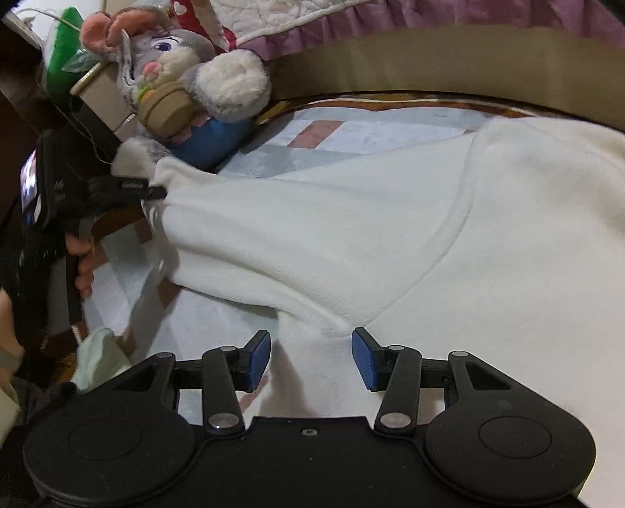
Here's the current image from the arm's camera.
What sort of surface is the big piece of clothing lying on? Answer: It is lying on a flat surface with a pale grey, white and reddish-brown checked pattern.
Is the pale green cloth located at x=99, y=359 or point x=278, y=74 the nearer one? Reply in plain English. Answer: Going with the pale green cloth located at x=99, y=359.
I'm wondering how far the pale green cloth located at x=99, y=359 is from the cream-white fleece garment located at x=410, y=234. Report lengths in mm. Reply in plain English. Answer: About 367 mm apart.
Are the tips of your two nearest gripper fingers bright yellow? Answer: No, they're blue.
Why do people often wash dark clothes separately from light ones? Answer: Dye from dark clothes can run in the wash and stain lighter fabrics.
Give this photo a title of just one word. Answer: Laundry
